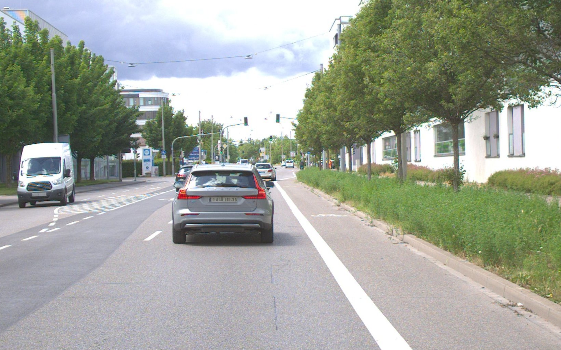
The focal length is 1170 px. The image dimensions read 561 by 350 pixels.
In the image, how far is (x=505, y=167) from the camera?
57.6 meters

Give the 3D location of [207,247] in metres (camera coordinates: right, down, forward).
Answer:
(-1.31, 1.29, 20.83)

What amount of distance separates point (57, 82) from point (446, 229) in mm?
63157

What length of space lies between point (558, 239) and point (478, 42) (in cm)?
296

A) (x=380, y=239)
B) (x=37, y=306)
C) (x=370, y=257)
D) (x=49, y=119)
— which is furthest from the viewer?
(x=49, y=119)

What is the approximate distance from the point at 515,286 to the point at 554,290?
794 millimetres

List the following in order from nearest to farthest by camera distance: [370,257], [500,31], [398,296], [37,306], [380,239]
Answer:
1. [37,306]
2. [398,296]
3. [500,31]
4. [370,257]
5. [380,239]

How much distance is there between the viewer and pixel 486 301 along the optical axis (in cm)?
1281

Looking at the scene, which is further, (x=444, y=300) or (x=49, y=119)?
(x=49, y=119)

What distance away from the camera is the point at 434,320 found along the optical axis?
36.7 ft

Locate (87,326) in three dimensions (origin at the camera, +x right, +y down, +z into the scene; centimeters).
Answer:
(-176, 138, 1067)

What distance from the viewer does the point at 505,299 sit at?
43.1 ft

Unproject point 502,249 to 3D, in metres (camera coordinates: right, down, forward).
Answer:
(2.94, 0.98, 15.52)

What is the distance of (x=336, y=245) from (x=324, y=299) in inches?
328

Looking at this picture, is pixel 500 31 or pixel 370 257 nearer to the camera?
pixel 500 31

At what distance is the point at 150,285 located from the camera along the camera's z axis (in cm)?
1434

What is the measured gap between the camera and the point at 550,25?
16050mm

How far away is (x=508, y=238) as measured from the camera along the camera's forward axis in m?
15.2

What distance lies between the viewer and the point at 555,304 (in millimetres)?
11569

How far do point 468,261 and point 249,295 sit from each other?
440 cm

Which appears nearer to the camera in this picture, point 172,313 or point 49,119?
point 172,313

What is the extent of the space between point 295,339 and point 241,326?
0.92 m

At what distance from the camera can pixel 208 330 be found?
10.6 m
